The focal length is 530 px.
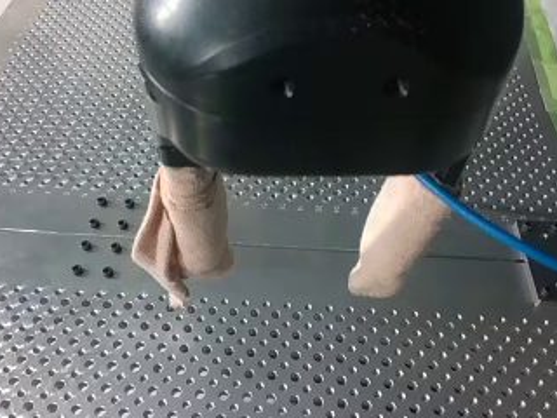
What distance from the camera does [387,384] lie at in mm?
451

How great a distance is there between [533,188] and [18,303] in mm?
556

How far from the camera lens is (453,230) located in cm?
56.4

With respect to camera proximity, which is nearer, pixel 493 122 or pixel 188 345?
pixel 188 345

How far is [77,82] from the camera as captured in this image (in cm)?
71.3

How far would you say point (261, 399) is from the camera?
1.442 feet

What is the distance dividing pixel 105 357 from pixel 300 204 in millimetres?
254

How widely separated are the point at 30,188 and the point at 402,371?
438 millimetres

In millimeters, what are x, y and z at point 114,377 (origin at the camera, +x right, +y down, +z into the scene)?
(-141, 144, 449)

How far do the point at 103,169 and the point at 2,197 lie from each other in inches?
4.36

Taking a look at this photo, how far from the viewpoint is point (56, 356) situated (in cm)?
46.0

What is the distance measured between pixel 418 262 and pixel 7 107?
1.771 feet

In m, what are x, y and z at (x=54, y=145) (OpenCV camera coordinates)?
(-0.268, -0.076, 0.634)

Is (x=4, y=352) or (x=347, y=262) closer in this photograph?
(x=4, y=352)

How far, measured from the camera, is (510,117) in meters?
0.685

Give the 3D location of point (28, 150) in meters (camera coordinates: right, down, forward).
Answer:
(-0.296, -0.069, 0.627)

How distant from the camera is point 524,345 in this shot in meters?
0.478

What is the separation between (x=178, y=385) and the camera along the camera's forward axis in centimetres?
44.6

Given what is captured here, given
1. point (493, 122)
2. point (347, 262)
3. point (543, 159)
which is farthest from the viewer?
point (493, 122)

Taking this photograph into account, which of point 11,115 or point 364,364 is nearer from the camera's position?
point 364,364

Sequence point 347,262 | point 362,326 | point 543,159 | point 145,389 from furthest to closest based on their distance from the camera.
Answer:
point 543,159 → point 347,262 → point 362,326 → point 145,389

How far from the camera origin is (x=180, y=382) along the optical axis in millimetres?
448

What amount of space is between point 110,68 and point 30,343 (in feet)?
1.353
